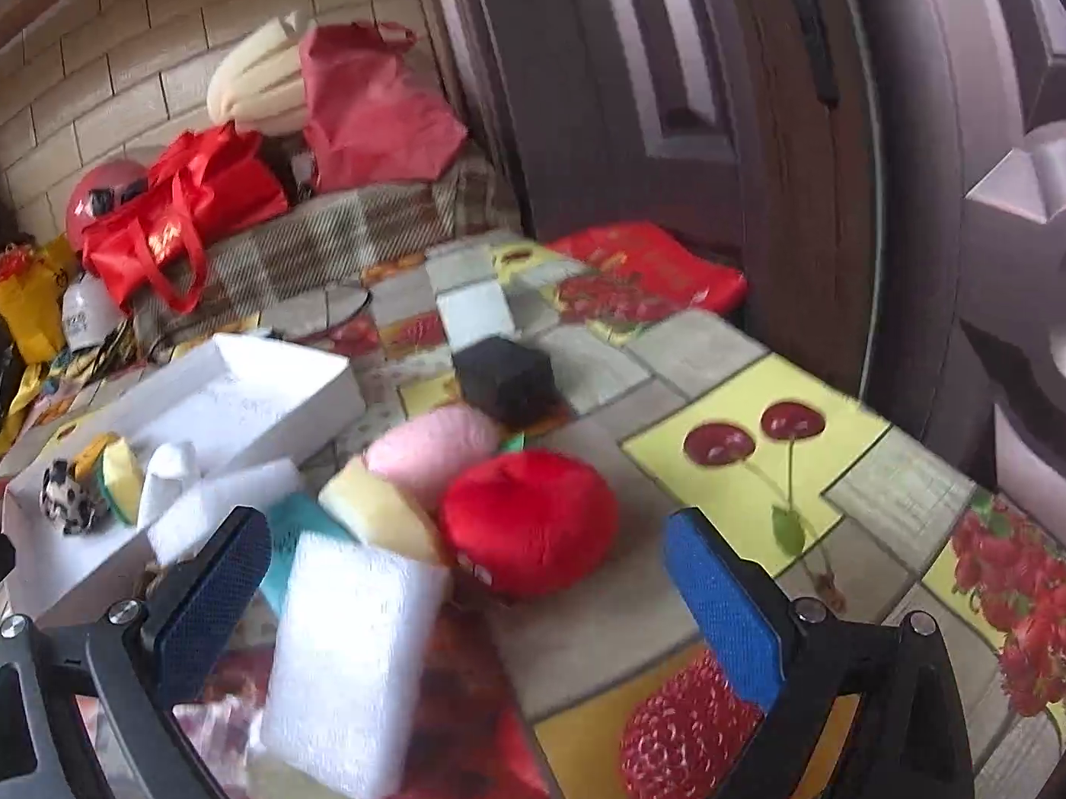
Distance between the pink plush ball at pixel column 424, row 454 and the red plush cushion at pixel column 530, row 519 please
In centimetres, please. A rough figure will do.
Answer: Around 8 cm, point to point.
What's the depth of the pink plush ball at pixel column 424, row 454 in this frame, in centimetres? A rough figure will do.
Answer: Its depth is about 22 cm.
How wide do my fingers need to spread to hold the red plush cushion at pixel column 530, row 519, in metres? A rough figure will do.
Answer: I'd put it at 0.06 m.
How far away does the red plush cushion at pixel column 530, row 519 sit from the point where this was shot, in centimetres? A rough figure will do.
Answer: I'd say 16 cm.
